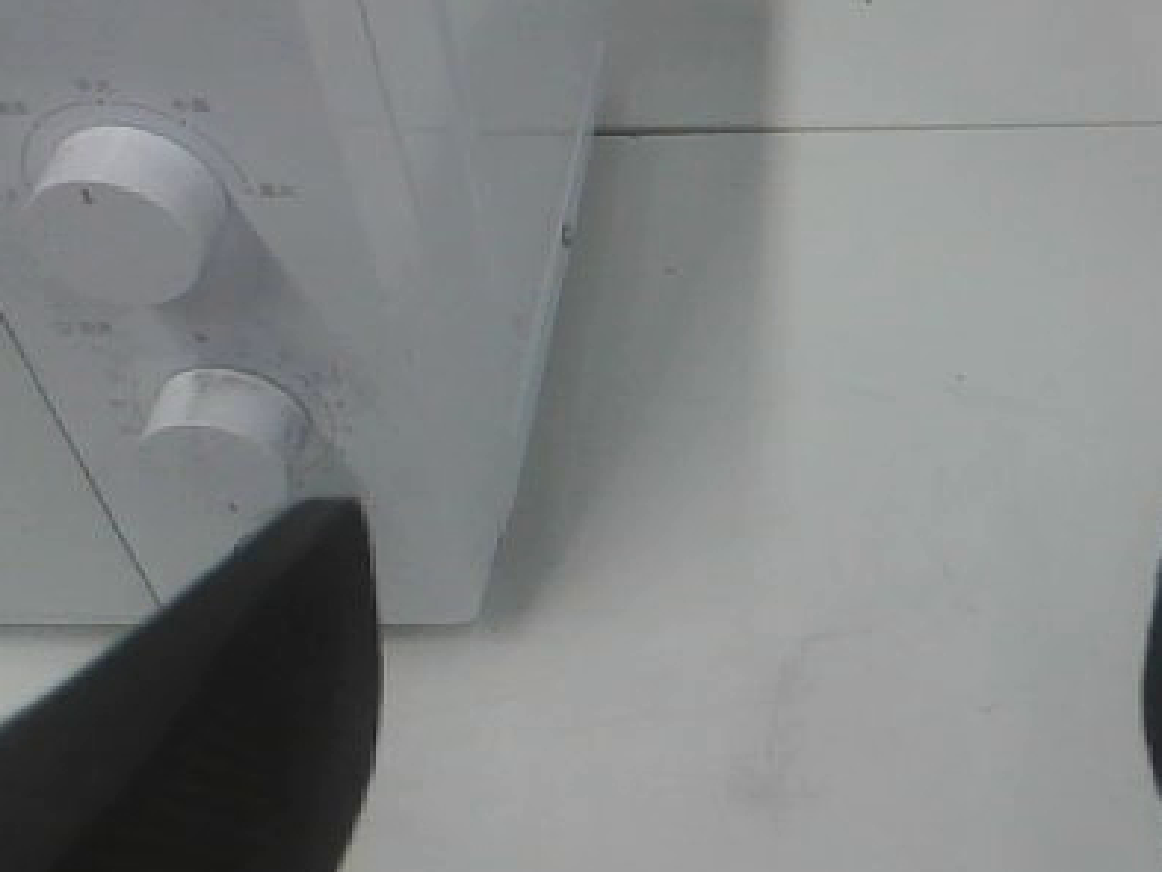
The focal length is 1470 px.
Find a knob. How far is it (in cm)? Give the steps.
Position in the image: (125, 211)
Opposite edges: (86, 293), (164, 137)
Apparent size = sqrt((164 - 86)**2 + (293 - 137)**2) = 174 px
Physical size ~ 3.9 cm
Distance from the camera = focal length * physical size / apparent size = 1470 * 3.9 / 174 = 32.9 cm
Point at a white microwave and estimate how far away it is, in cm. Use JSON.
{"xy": [205, 48], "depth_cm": 29.7}
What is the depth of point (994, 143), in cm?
61.0
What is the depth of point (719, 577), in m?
0.458
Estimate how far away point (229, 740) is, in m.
0.091
